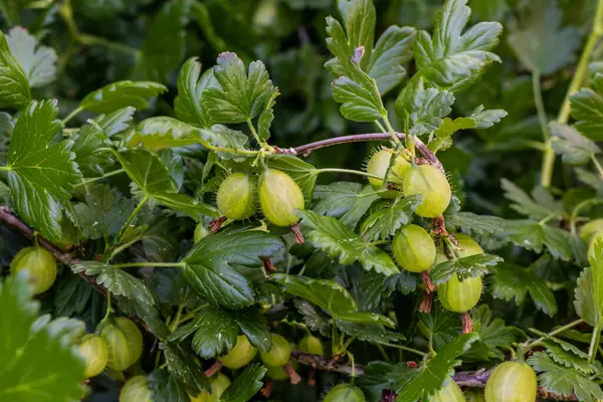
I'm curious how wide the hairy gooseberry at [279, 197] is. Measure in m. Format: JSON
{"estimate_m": 0.013}

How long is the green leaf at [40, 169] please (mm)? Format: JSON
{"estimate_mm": 44}

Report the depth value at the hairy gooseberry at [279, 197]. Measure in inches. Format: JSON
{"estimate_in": 11.5}

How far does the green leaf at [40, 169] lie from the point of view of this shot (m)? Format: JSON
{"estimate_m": 0.309}

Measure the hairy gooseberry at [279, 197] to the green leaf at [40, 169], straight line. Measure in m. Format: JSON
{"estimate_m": 0.081}

